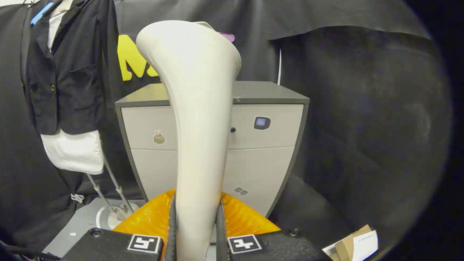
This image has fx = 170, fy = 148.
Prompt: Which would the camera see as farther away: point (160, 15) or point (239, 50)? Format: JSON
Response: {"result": "point (239, 50)"}

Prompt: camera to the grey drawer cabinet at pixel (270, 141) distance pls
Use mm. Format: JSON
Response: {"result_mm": 486}

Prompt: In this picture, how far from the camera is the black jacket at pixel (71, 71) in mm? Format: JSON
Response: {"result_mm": 345}

